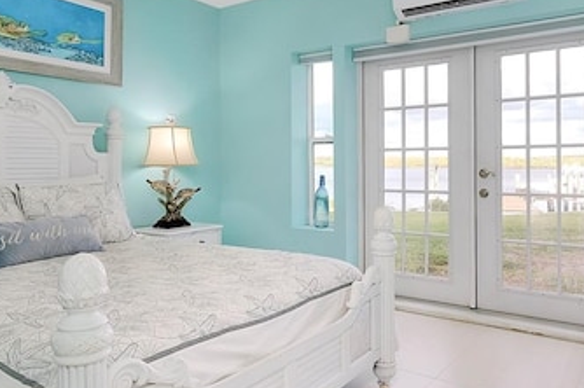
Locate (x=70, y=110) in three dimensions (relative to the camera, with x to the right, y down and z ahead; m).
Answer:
(-1.49, -0.57, 3.49)

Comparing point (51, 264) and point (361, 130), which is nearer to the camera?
point (51, 264)

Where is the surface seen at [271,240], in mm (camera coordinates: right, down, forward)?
(-161, 380, 4345)

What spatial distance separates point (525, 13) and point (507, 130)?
781 mm

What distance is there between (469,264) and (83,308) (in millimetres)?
2990

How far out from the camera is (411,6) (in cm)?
328

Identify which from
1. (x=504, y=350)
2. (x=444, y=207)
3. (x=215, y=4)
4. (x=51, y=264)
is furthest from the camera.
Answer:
(x=215, y=4)

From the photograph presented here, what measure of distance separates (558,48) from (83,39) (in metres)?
3.15

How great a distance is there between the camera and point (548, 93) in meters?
3.26

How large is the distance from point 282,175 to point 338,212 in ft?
1.98

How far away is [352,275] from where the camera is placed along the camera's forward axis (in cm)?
244

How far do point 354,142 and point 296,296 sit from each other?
7.07ft

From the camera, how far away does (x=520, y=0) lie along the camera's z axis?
119 inches

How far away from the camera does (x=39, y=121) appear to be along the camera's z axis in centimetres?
322

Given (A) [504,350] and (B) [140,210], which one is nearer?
(A) [504,350]

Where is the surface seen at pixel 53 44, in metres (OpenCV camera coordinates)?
(-1.55, -0.98, 3.34)

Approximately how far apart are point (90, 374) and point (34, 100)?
251 cm

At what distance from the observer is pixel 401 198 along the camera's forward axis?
12.9 feet

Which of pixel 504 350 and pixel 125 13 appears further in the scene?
pixel 125 13

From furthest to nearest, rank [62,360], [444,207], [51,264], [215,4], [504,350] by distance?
1. [215,4]
2. [444,207]
3. [504,350]
4. [51,264]
5. [62,360]

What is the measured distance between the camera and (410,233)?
3915mm

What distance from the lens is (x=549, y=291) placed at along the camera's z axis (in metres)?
3.34

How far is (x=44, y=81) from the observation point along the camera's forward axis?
3354 millimetres
